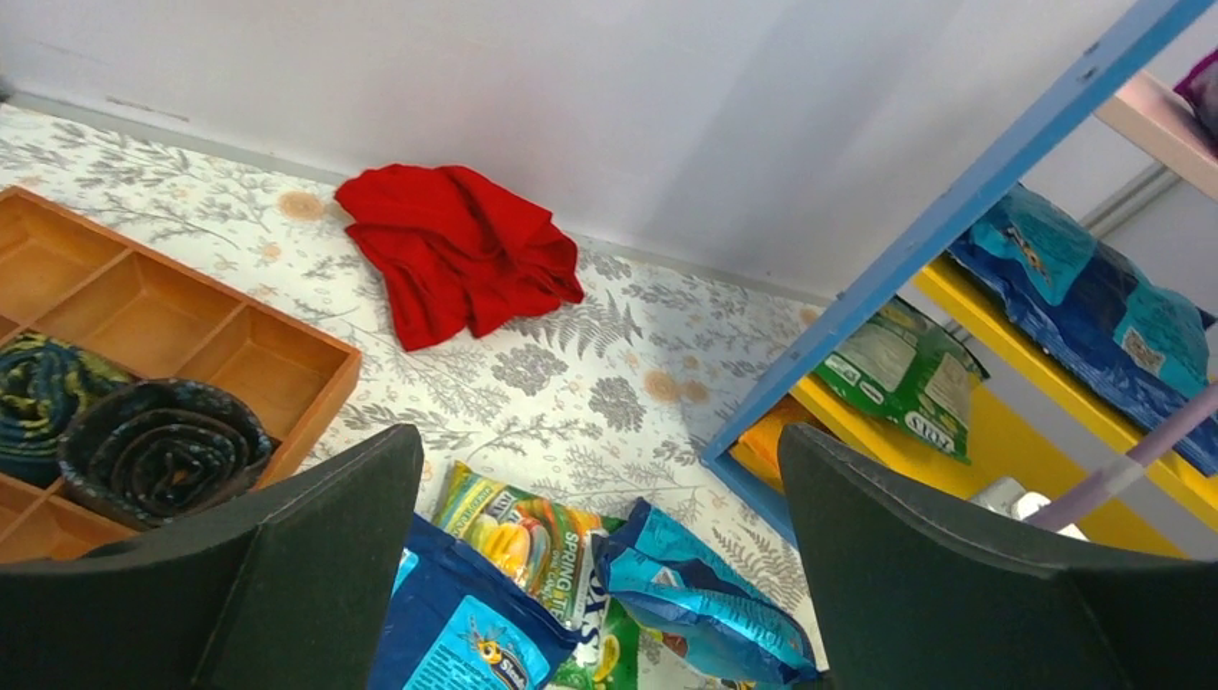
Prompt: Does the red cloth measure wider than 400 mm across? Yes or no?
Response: No.

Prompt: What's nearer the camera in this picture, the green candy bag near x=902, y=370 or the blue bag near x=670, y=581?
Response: The blue bag is in front.

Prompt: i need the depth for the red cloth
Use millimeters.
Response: The red cloth sits about 563 mm away.

